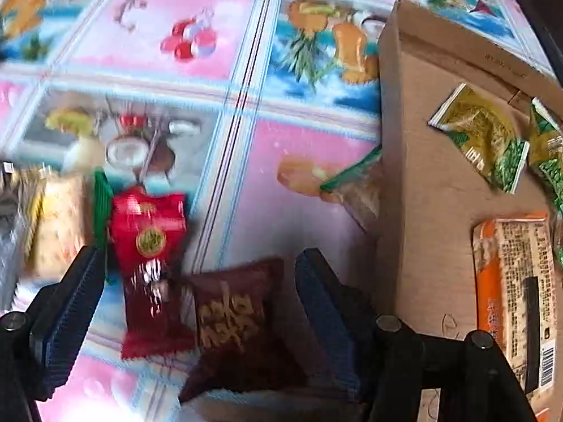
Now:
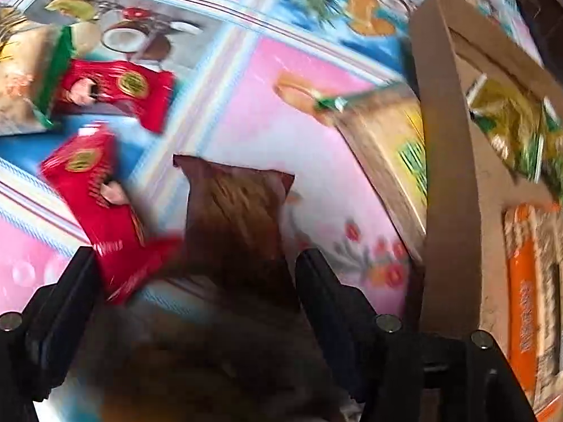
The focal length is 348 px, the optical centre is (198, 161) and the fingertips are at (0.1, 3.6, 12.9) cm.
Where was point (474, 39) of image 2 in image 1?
[452, 49]
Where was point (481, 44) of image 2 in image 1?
[460, 52]
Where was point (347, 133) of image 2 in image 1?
[350, 207]
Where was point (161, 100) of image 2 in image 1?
[178, 230]
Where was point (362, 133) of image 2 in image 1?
[361, 204]
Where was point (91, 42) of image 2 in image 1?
[98, 161]
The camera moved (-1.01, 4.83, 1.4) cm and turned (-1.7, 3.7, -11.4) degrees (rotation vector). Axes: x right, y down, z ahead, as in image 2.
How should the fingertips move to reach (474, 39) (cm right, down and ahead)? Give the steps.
Match in image 1: (452, 49)
Lens distortion: too large to triangulate
Depth by eye ≈ 16.6 cm
Right of the camera ≈ 18.4 cm
Down from the camera ≈ -8.1 cm
From the fingertips = (right, down, depth) - fingertips = (18.4, -8.1, 16.6) - (0.1, 3.6, 12.9) = (18.3, -11.7, 3.7) cm
Is that point where the fingertips would close? no
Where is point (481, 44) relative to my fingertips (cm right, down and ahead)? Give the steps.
Match in image 1: (460, 52)
Lens distortion: too large to triangulate
Depth by eye ≈ 16.6 cm
Right of the camera ≈ 19.1 cm
Down from the camera ≈ -7.9 cm
From the fingertips = (right, down, depth) - fingertips = (19.1, -7.9, 16.6) - (0.1, 3.6, 12.9) = (19.0, -11.5, 3.7) cm
Is that point where the fingertips would close? no
